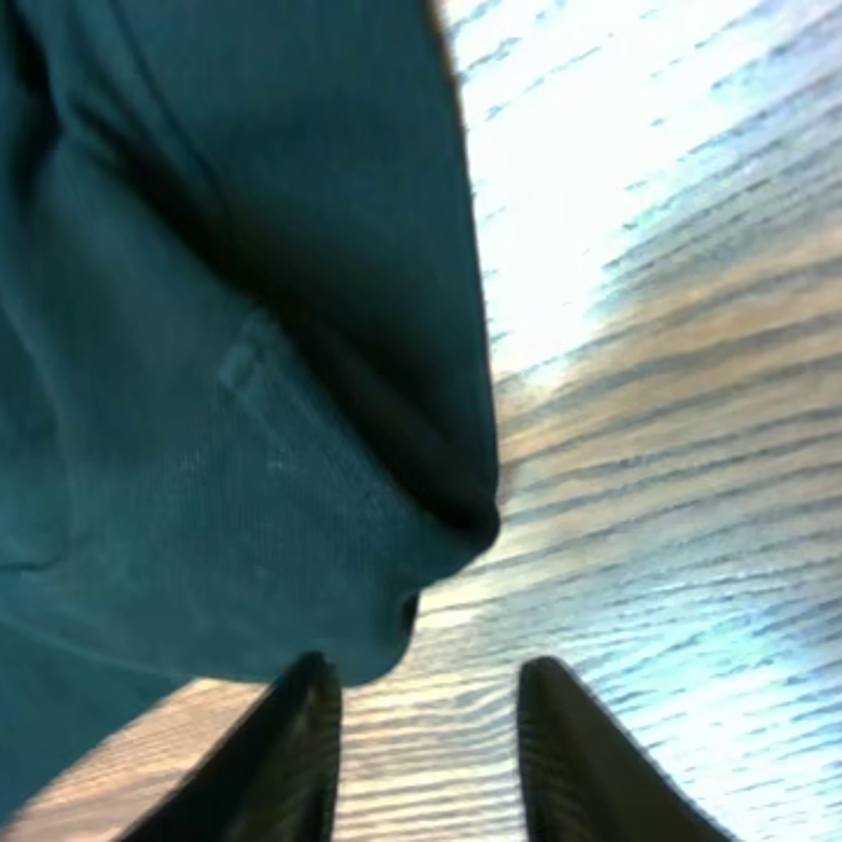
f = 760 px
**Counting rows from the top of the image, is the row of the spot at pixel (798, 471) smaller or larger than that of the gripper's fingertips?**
smaller

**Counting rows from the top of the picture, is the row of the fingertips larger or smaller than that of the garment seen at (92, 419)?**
larger

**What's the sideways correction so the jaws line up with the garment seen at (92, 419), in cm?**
left by 8.0 cm

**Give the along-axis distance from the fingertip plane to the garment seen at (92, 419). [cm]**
~9.1 cm

